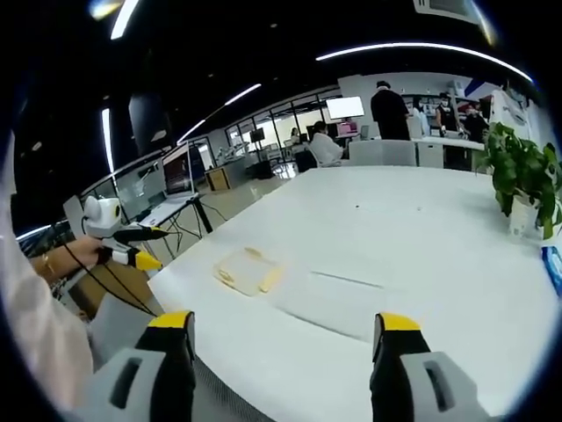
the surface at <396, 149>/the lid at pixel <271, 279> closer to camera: the lid at pixel <271, 279>
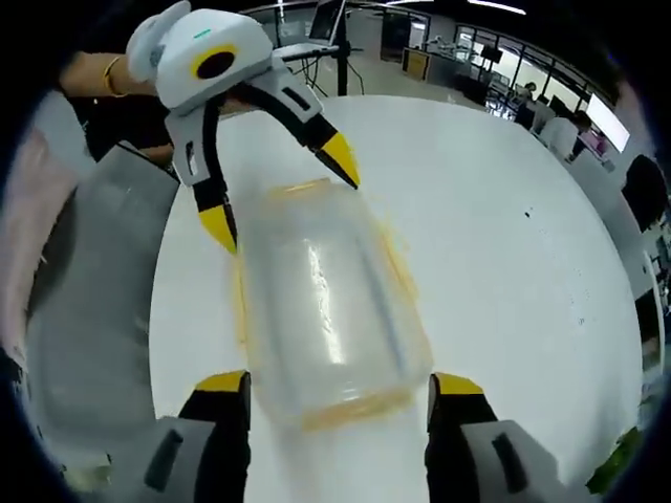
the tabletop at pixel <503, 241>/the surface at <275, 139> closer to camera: the tabletop at pixel <503, 241>
